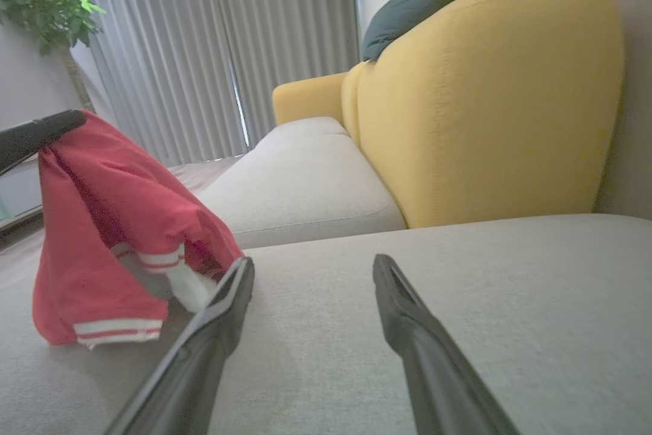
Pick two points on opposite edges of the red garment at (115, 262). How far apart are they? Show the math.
Actual span ≈ 12.1 cm
Edges: (41, 188), (166, 313)
Apparent span = √((166 − 41)² + (313 − 188)²) = 177 px
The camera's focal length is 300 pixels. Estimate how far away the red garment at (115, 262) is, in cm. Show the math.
Depth = focal length × actual span / apparent span = 300 × 12.1 / 177 = 20.5 cm
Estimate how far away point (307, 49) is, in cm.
321.2
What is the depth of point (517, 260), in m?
0.304
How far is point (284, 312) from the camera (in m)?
0.279
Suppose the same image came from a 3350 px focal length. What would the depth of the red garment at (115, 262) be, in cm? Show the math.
Depth = focal length × actual span / apparent span = 3350 × 12.1 / 177 = 229.0 cm
